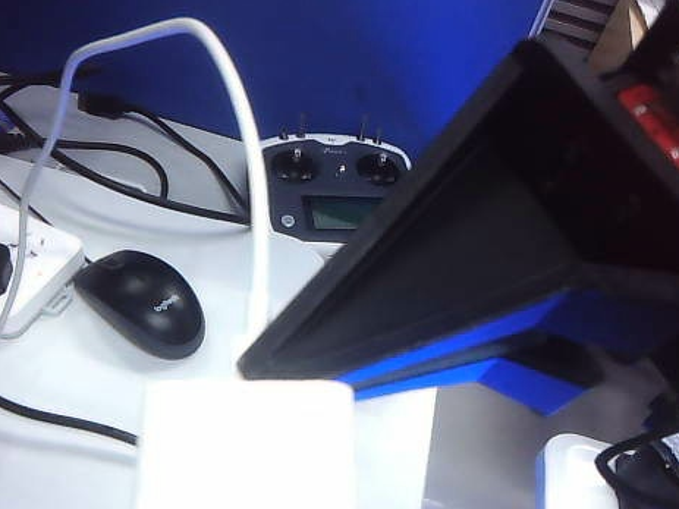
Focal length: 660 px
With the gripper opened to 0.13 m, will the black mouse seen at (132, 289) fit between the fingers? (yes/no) Yes.
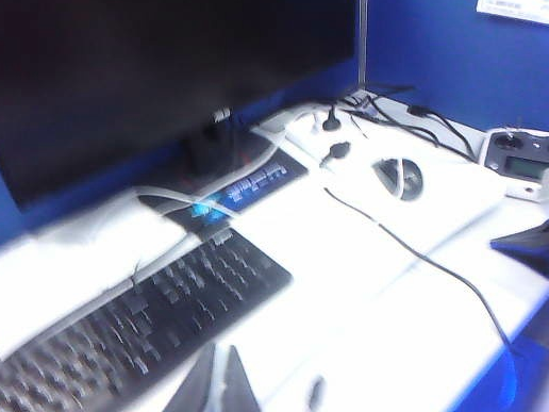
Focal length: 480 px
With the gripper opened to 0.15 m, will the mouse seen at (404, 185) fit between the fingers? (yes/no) Yes.
